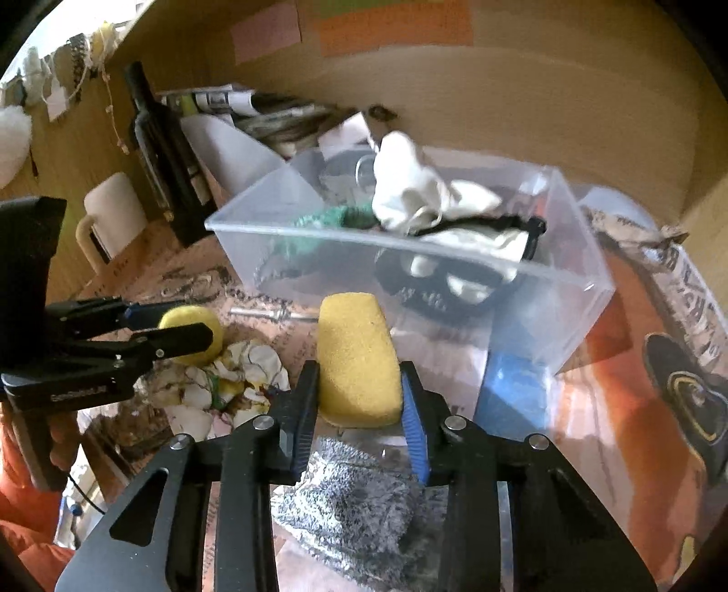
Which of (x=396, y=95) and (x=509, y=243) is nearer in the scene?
(x=509, y=243)

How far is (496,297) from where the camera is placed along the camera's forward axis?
0.415ft

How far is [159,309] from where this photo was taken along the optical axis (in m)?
0.170

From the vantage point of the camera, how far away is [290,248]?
0.164m

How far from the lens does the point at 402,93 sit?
0.287 m

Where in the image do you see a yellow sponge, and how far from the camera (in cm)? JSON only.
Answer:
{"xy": [357, 360], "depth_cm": 11.4}

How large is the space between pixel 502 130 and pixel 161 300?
435mm

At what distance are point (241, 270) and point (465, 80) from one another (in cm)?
32.6

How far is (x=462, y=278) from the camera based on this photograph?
0.420 ft

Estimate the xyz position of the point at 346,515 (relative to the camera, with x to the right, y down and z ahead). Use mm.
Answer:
(-4, 84, 87)

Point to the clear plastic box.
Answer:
[569, 283]

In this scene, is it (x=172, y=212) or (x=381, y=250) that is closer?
(x=381, y=250)

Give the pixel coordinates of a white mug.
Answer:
(114,219)

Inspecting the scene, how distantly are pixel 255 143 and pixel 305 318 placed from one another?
237mm

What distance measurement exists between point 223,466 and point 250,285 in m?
0.187

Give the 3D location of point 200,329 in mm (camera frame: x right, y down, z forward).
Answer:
(-96, 17, 153)

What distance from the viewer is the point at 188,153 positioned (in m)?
0.275

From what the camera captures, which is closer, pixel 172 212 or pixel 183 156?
pixel 183 156

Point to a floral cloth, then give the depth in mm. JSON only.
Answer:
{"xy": [228, 383], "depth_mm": 153}

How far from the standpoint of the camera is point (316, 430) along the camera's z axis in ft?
0.455

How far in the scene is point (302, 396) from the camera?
0.295 feet
